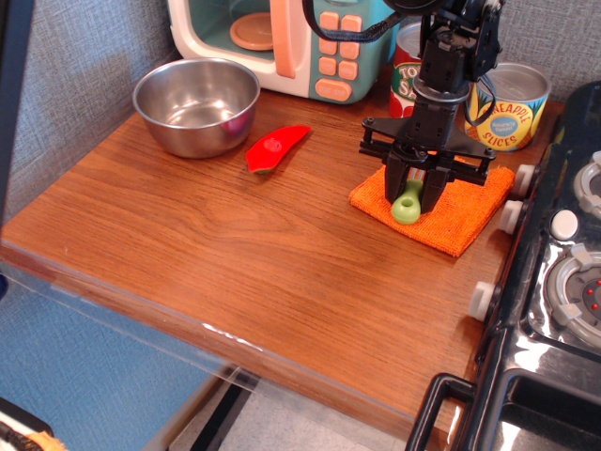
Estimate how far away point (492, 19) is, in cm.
35.8
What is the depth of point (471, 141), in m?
0.436
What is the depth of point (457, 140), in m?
0.436
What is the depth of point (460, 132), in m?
0.443
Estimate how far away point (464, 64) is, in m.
0.382
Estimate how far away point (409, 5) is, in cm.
30.2
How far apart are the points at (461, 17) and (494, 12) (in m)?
0.034
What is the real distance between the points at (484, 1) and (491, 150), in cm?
11.8
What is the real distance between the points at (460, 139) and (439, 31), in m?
0.086
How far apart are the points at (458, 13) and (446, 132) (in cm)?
10.1
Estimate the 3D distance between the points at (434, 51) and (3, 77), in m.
0.302
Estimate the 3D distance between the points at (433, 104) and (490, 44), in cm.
5.4
